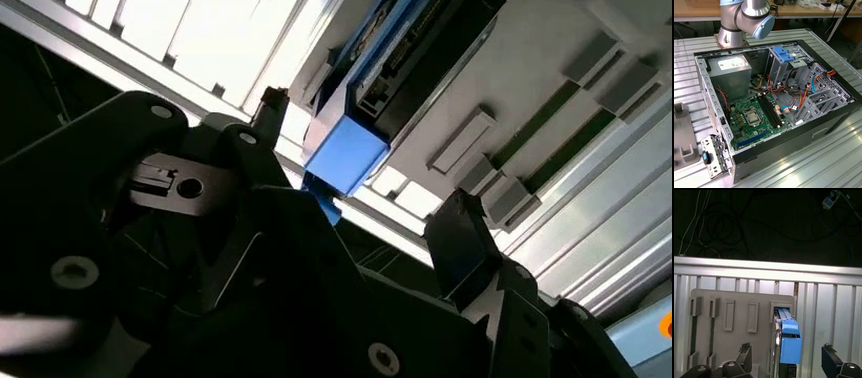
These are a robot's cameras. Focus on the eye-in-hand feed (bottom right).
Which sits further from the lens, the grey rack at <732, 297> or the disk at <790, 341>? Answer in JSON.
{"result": "grey rack"}
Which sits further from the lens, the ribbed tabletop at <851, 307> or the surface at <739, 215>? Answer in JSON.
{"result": "surface at <739, 215>"}
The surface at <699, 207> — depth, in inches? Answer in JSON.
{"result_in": 46.1}
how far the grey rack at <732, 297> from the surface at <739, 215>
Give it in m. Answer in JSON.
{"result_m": 1.007}
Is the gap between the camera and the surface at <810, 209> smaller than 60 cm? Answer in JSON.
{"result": false}
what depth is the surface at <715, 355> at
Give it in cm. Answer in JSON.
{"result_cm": 30.6}
